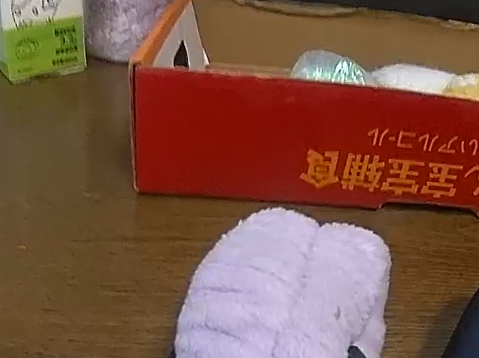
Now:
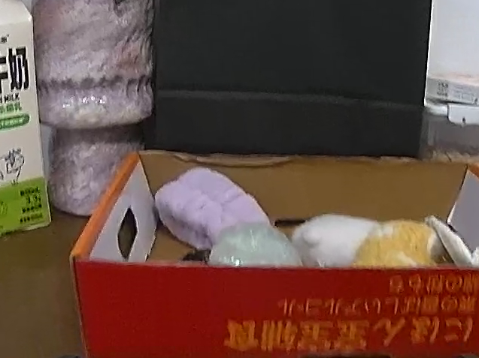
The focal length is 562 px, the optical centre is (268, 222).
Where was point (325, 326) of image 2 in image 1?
[415, 165]
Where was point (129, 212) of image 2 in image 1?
[182, 45]
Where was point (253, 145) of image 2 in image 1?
out of view
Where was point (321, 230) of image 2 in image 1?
[398, 75]
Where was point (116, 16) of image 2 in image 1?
out of view
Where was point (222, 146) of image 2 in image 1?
out of view
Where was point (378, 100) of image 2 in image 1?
out of view
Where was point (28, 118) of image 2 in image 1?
out of view
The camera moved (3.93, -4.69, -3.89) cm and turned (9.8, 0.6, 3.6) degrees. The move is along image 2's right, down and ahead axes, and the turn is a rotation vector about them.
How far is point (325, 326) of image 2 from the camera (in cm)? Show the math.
Match in image 1: (415, 165)
Lens distortion: too large to triangulate
Estimated depth: about 32.6 cm
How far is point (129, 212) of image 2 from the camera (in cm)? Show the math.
Match in image 1: (182, 45)
Lens distortion: too large to triangulate
Estimated depth: about 43.4 cm
